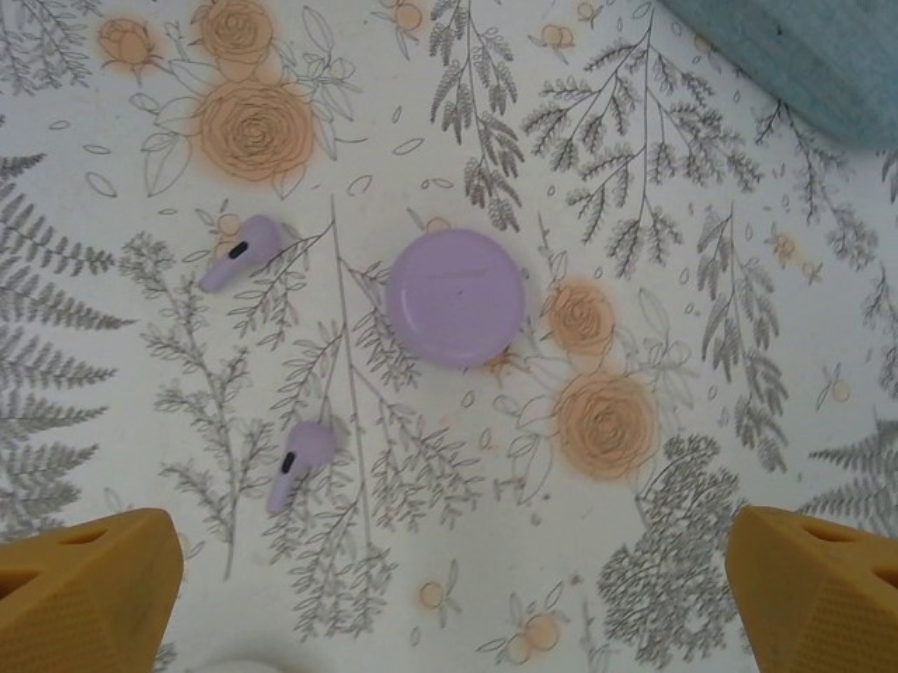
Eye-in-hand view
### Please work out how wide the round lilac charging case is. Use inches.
1.9 inches or so.

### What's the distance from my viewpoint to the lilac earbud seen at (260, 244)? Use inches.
The lilac earbud seen at (260, 244) sits about 7.5 inches away.

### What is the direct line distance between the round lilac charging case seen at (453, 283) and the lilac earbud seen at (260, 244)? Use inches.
~2.7 inches

